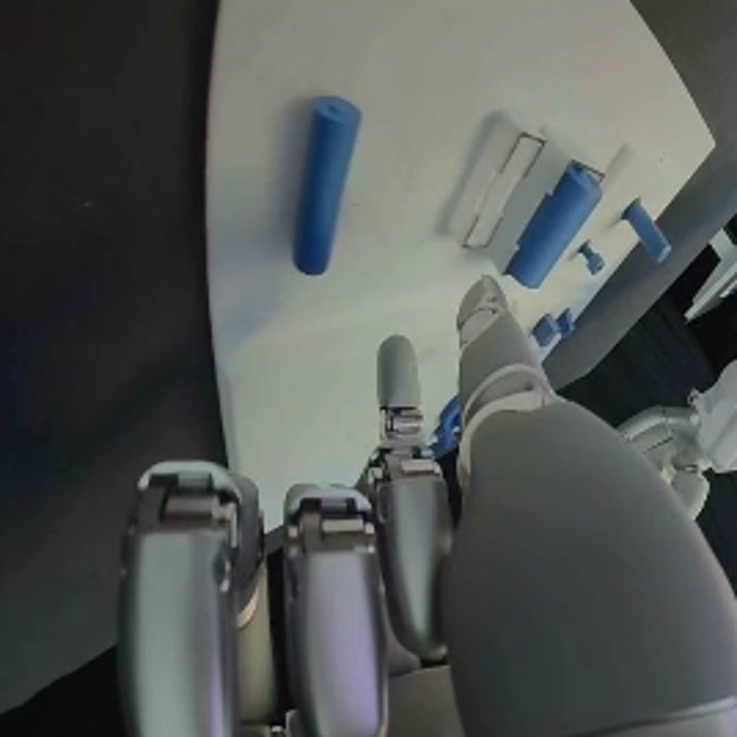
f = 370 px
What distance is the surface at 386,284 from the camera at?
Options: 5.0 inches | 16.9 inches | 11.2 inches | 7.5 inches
7.5 inches
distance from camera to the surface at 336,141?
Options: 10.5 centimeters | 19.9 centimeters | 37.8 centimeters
10.5 centimeters
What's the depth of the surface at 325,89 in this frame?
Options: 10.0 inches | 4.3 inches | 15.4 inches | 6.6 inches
4.3 inches
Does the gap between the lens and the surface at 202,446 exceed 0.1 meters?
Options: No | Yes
Yes
